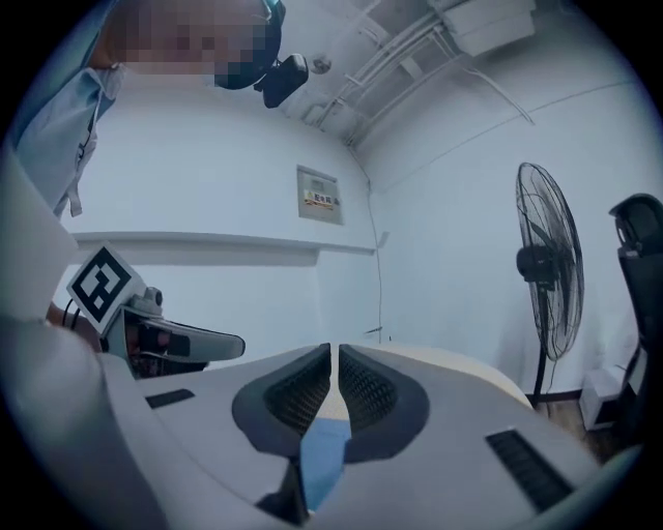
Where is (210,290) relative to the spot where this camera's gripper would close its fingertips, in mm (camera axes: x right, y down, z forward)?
(-793, 111, 742)

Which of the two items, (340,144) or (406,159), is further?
(340,144)

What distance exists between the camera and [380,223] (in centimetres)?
177.5

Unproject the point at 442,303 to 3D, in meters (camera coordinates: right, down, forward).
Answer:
(0.927, 0.338, 1.189)

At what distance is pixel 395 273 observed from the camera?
62.16 inches

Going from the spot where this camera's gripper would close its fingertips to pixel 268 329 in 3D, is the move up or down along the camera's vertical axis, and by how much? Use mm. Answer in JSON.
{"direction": "down", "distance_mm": 408}

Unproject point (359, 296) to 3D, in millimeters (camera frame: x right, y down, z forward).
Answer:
(235, 308, 1493)

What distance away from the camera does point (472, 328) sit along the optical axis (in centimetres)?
97.1

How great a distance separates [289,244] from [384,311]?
3.857ft

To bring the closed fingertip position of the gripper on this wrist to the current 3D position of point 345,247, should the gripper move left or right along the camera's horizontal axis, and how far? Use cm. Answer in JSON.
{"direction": "right", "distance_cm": 10.1}

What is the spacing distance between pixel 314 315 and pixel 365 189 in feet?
5.40

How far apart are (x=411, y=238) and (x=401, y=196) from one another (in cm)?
50.3

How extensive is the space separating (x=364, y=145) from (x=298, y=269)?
6.797 ft

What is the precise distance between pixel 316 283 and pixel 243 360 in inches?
32.14

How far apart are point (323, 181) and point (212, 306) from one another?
4.950 ft

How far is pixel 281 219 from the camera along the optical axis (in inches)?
43.69

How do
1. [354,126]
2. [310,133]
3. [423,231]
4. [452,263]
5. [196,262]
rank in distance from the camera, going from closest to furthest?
[196,262] < [452,263] < [423,231] < [310,133] < [354,126]

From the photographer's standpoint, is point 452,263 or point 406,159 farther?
point 406,159

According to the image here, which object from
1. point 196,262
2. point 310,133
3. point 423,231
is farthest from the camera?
point 310,133

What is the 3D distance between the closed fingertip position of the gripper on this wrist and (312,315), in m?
1.23

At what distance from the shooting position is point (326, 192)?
154.6 cm

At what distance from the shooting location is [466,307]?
3.390ft

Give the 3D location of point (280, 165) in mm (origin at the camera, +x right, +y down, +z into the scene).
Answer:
(-492, -887, 1219)

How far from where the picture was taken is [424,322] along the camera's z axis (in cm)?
129.9

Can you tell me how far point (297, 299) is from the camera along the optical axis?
1.21 meters

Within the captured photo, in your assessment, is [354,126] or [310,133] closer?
[310,133]

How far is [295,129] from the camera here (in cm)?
145.4
